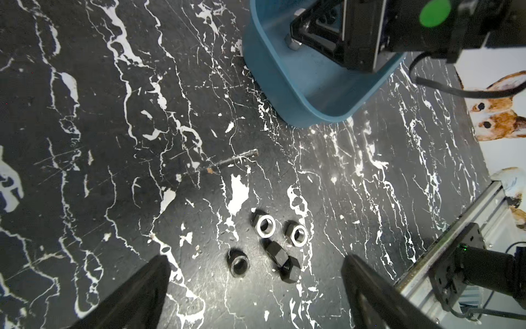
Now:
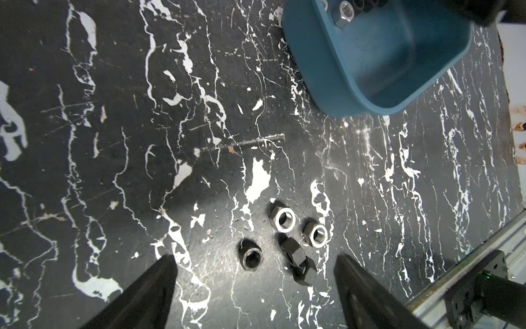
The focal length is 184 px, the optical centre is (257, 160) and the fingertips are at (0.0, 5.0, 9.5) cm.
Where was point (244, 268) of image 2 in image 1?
[233, 276]
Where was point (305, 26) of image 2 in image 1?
[259, 57]
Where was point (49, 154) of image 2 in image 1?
[44, 200]
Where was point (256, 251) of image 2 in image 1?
[242, 258]
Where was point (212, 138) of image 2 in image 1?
[191, 163]
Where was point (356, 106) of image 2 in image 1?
[312, 118]
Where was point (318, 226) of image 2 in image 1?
[297, 227]
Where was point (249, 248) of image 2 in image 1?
[236, 256]
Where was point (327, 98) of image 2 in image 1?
[289, 113]
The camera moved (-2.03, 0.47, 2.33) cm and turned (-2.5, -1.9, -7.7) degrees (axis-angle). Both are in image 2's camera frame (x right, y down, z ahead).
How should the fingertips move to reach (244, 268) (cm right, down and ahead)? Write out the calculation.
In image 1: (233, 276)
Lens distortion: small, but non-square pixels can throw off triangulation
Depth by eye: about 17.2 cm
Right of the camera: about -1.2 cm
Down from the camera: about 9.5 cm
Offset = (right, down, depth) - fingertips = (-1.2, 9.5, 17.2) - (0.0, 5.0, 9.5) = (-1.2, 4.5, 7.7) cm
Between the fingers? no
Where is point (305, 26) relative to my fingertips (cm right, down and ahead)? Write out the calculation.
In image 1: (259, 57)
Lens distortion: small
Corrected for the turn = (259, 57) rotated by (2.5, 1.9, 7.7) degrees = (280, 48)
Parallax in x = 280 - 305 = -25 px
Pixels from centre = 280 - 257 = 23 px
Depth = (focal length * move right - pixels from centre * move ahead) / parallax = (184 * (-2.03) - 23 * 2.33) / (-25) = (-373.52 - 53.59) / (-25) = -427.11 / (-25) = 17.1 cm
Right of the camera: about 4.5 cm
Down from the camera: about -11.7 cm
Offset = (right, down, depth) - fingertips = (4.5, -11.7, 17.1) - (0.0, 5.0, 9.5) = (4.5, -16.7, 7.6) cm
Between the fingers? no
